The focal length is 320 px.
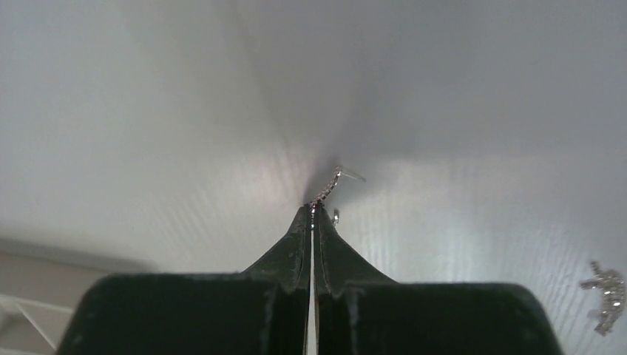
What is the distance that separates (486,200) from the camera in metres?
0.133

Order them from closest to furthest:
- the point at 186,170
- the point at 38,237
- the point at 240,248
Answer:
the point at 186,170 → the point at 240,248 → the point at 38,237

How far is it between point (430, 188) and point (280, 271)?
0.083 m

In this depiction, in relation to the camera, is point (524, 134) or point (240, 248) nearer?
point (524, 134)

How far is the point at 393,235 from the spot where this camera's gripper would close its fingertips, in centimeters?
4.0

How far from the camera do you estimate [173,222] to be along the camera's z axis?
0.174 metres

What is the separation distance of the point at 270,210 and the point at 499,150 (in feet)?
0.335

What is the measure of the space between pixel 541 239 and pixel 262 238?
0.132 metres

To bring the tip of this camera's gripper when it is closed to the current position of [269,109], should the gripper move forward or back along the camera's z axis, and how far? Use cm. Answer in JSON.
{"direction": "back", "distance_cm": 2.4}

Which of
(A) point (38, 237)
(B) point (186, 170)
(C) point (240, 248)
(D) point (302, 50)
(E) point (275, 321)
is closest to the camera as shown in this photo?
(E) point (275, 321)

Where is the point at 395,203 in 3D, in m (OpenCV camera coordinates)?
(0.035, 0.011, 0.142)

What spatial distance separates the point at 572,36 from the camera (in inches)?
3.74

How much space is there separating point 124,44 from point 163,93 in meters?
0.022

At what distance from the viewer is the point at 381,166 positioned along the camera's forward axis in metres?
0.132

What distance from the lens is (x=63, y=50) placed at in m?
0.126

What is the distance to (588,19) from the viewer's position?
0.302ft

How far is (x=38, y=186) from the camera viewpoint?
0.578ft

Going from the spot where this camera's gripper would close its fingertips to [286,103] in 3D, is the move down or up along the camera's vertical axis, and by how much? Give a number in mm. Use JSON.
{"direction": "up", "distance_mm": 46}

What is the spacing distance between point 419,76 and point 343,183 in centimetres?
5.4

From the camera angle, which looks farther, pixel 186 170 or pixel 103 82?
pixel 186 170

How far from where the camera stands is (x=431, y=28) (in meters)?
0.100

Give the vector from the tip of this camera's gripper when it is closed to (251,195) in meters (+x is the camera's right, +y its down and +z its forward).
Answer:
(-0.029, -0.008, 0.004)

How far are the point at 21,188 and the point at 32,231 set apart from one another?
3.8 centimetres

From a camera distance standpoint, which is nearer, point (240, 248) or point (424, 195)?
point (424, 195)

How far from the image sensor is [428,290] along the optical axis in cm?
3.2

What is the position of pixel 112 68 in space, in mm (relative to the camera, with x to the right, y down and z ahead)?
(-82, -44, 127)

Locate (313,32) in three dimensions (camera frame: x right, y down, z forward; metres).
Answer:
(-0.001, -0.049, 0.106)
